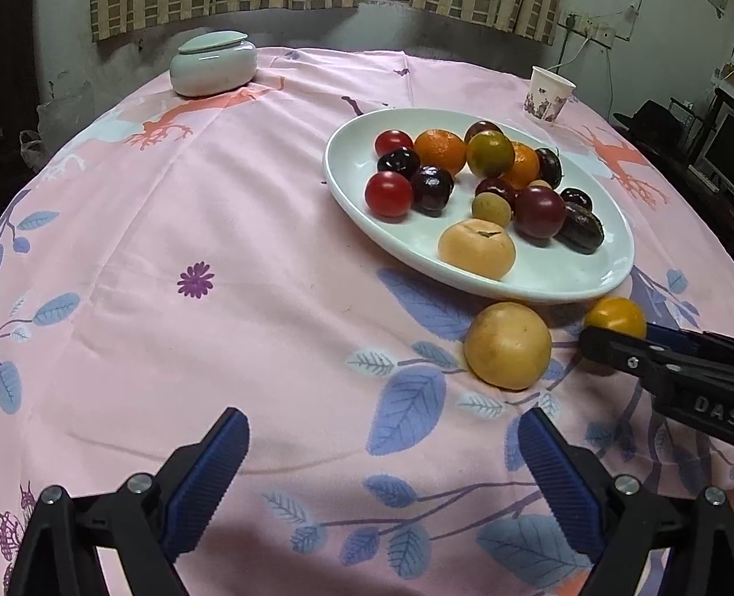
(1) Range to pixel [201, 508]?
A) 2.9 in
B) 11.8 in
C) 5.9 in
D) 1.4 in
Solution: A) 2.9 in
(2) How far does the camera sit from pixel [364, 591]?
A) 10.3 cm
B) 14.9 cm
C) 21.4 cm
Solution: A) 10.3 cm
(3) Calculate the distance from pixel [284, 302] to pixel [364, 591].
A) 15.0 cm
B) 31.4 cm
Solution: A) 15.0 cm
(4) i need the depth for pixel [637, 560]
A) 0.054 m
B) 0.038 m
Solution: B) 0.038 m
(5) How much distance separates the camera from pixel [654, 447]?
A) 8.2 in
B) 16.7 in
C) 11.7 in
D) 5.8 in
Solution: D) 5.8 in
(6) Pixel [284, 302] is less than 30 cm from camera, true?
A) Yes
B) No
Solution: A) Yes
